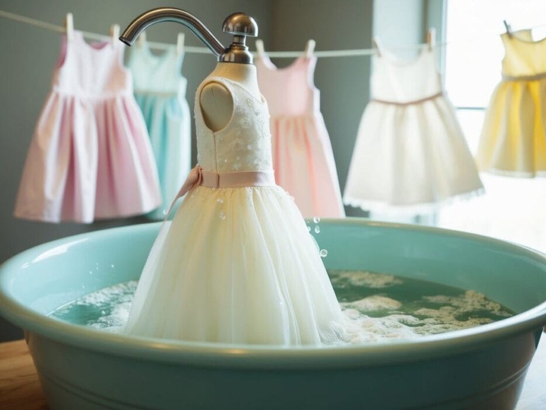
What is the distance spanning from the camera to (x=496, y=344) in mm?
479

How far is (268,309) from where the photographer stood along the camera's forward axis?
669mm

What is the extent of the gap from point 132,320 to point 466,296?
521 mm

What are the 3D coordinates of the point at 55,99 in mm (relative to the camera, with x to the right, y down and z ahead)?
(-543, -262, 1549)

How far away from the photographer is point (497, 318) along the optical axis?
0.88 meters

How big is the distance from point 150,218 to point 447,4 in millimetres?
1087

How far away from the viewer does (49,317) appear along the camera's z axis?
0.50m

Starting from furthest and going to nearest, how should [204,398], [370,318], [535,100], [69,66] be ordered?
1. [69,66]
2. [535,100]
3. [370,318]
4. [204,398]

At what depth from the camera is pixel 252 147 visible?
2.40ft

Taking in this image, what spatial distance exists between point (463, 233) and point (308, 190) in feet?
2.33

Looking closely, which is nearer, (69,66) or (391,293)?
(391,293)

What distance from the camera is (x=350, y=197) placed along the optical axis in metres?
1.65

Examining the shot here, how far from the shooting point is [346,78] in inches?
75.8

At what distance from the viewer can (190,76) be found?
2.04m

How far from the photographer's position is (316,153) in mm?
1672

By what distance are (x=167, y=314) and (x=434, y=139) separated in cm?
103

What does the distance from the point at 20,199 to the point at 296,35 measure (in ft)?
3.54

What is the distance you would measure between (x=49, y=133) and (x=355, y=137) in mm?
908

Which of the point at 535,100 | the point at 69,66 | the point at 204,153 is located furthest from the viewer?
the point at 69,66

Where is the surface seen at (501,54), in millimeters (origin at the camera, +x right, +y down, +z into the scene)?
(603, -396, 1622)

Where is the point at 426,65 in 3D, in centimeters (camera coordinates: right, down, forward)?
(38, -35, 155)

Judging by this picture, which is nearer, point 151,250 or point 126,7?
point 151,250

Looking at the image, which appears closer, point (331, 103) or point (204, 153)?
point (204, 153)
